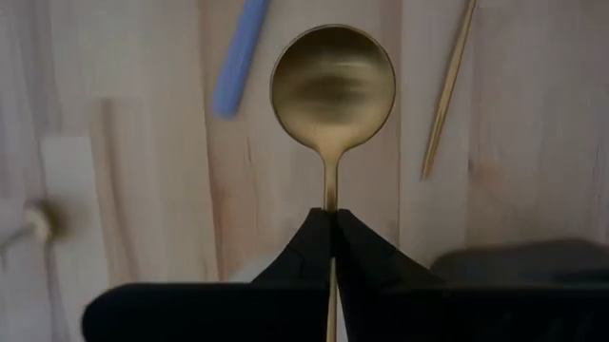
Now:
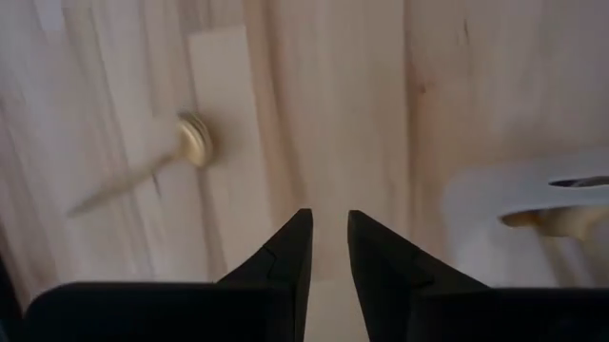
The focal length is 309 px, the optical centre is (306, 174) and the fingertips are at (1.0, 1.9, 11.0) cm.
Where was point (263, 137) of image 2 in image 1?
[103, 220]
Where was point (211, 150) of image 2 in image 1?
[55, 229]
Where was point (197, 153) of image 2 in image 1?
[44, 232]
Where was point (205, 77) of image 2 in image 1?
[54, 172]
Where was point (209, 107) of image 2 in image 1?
[57, 195]
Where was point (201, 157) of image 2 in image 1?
[48, 235]
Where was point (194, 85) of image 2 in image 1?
[45, 178]
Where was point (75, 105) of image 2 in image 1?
out of view
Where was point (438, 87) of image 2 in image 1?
[234, 196]
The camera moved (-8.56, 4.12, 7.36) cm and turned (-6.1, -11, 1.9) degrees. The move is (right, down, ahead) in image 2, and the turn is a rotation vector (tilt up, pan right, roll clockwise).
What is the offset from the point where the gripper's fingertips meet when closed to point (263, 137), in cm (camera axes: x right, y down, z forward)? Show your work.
In image 1: (103, 220)
Lens distortion: small
Corrected for the turn = (103, 220) rotated by (6.1, 11, -1.9) degrees = (182, 189)
Parallax in x = 182 - 263 = -81 px
Pixels from centre = 182 - 306 = -124 px
Depth = (focal length * move right - pixels from centre * move ahead) / parallax = (309 * (-8.56) - (-124) * 7.36) / (-81) = (-2645.04 - (-912.64)) / (-81) = -1732.4 / (-81) = 21.4 cm
Right of the camera = (x - centre x) * depth / focal length = (263 - 306) * 21.4 / 309 = -3.0 cm
Down from the camera = (y - centre y) * depth / focal length = (137 - 174) * 21.4 / 309 = -2.6 cm
From the fingertips = (right, down, depth) - fingertips = (-3.0, -2.6, 21.4) - (1.0, 1.9, 11.0) = (-4.0, -4.5, 10.4) cm
Between the fingers? no
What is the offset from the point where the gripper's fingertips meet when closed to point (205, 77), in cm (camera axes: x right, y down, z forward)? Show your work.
In image 1: (54, 172)
Lens distortion: small
Corrected for the turn = (54, 172) rotated by (6.1, 11, -1.9) degrees = (139, 148)
Parallax in y = 148 - 77 = 71 px
Pixels from centre = 148 - 174 = -26 px
Depth = (focal length * move down - pixels from centre * move ahead) / parallax = (309 * 4.12 - (-26) * 7.36) / 71 = (1273.08 - (-191.36)) / 71 = 1464.44 / 71 = 20.6 cm
Right of the camera = (x - centre x) * depth / focal length = (205 - 306) * 20.6 / 309 = -6.7 cm
Down from the camera = (y - centre y) * depth / focal length = (77 - 174) * 20.6 / 309 = -6.5 cm
From the fingertips = (right, down, depth) - fingertips = (-6.7, -6.5, 20.6) - (1.0, 1.9, 11.0) = (-7.7, -8.4, 9.6) cm
Between the fingers? no
